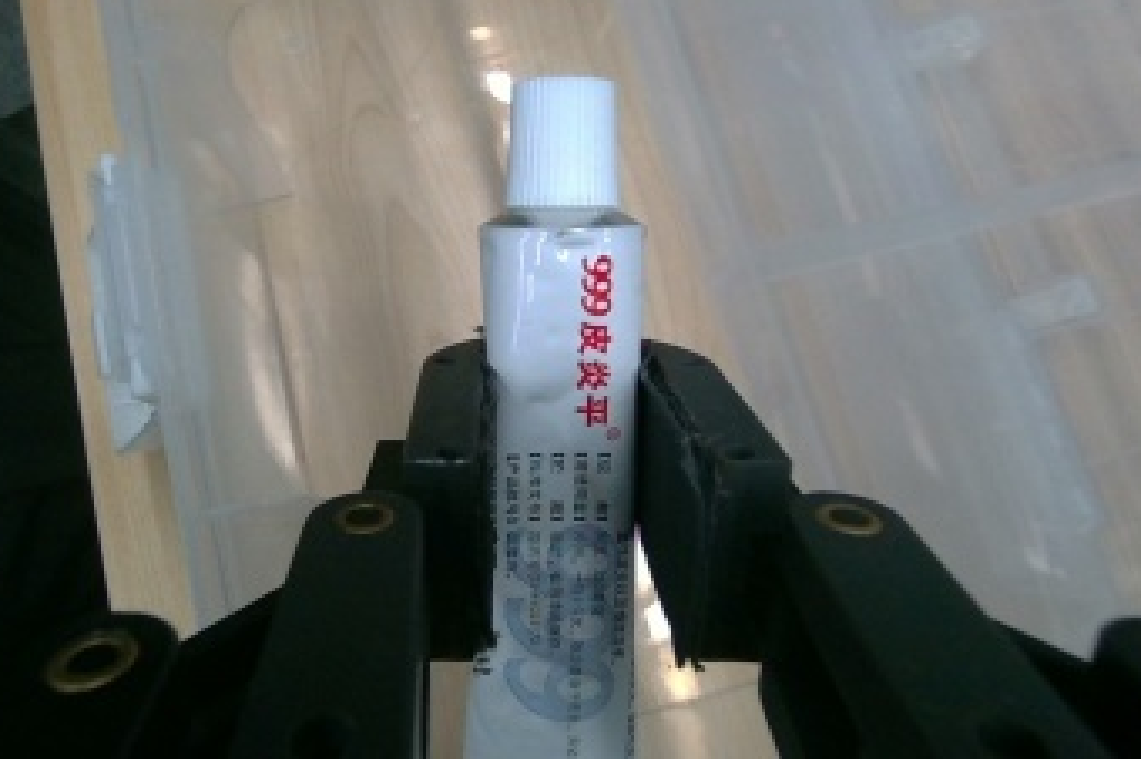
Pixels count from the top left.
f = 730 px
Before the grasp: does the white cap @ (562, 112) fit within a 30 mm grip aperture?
Yep
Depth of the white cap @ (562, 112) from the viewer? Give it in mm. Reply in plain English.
About 94 mm.
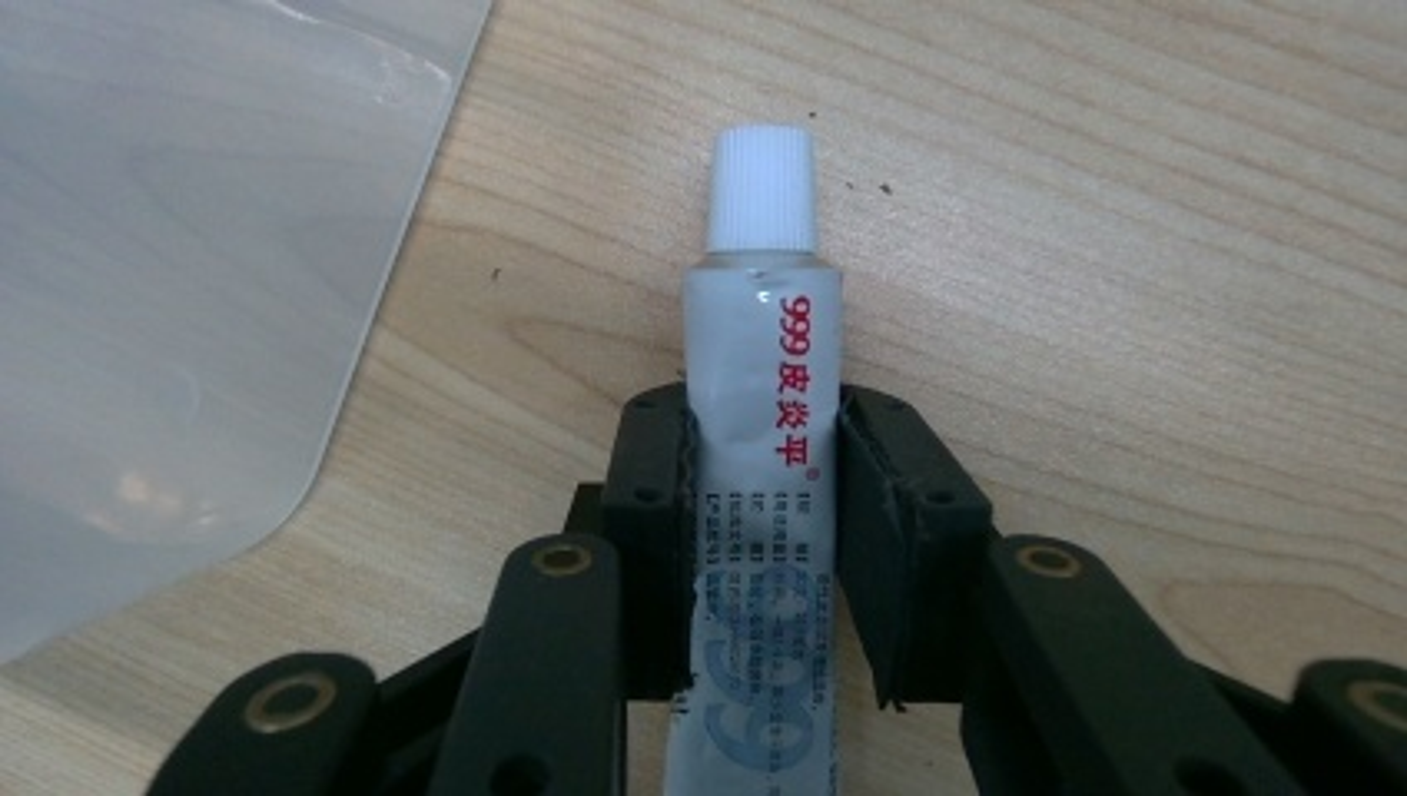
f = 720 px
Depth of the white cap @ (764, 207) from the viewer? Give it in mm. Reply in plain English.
About 83 mm.
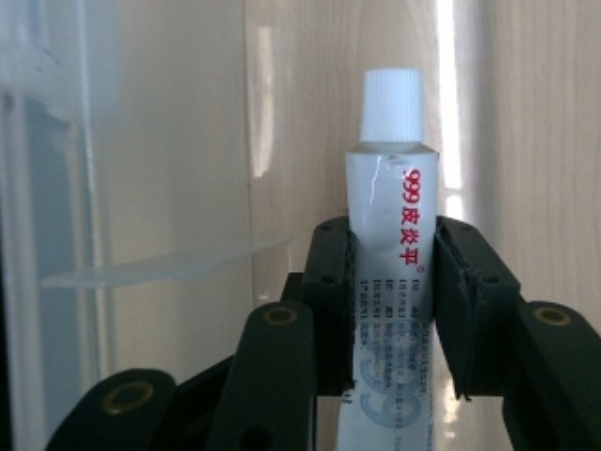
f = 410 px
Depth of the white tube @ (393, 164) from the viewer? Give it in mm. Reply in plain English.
About 90 mm.
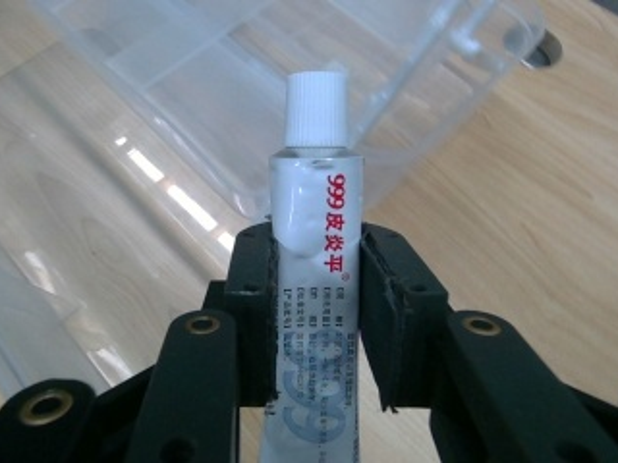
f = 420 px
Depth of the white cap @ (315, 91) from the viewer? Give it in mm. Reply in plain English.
About 95 mm.
